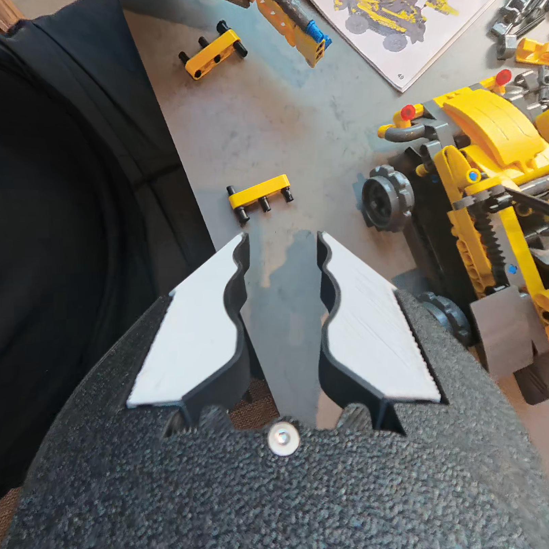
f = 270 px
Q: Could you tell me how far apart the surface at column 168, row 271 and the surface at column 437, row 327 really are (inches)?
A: 9.0 in
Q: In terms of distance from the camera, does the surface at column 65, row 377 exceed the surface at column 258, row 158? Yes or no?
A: Yes
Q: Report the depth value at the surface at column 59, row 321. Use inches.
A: 7.7 in
